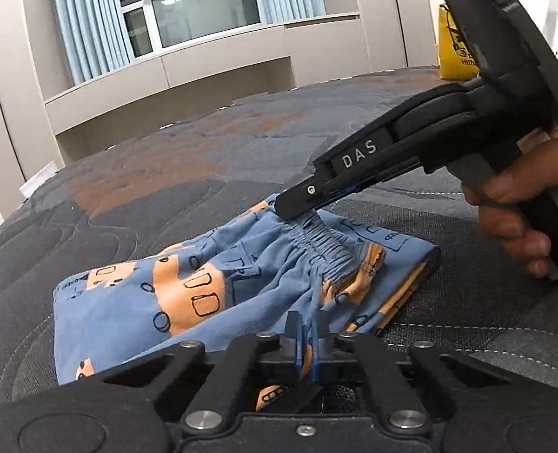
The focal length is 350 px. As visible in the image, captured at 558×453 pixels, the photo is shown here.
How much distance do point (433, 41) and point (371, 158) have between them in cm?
230.6

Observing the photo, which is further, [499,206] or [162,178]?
[162,178]

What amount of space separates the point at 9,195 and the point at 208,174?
70.14 inches

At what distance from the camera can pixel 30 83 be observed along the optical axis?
4.538 feet

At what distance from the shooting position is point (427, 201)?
0.29 m

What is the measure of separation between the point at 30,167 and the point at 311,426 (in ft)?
6.80

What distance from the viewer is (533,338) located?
0.460 feet

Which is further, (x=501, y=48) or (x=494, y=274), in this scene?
(x=494, y=274)

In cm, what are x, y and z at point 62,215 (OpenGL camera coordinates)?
(-40.9, 2.3, -56.6)

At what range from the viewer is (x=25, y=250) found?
1.517ft

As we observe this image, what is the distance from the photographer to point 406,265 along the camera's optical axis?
0.20 m

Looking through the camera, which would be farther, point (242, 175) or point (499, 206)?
point (242, 175)

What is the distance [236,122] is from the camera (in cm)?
92.1

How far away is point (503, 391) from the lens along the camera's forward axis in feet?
0.20

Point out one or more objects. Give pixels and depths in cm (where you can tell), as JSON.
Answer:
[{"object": "bed", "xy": [163, 176], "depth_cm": 59.8}, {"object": "gathered elastic waistband", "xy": [331, 241]}, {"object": "pants", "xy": [219, 287]}]

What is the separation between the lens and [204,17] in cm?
221.2

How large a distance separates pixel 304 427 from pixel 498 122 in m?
0.14

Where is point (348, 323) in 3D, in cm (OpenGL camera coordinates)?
(3.7, -5.2, -18.1)
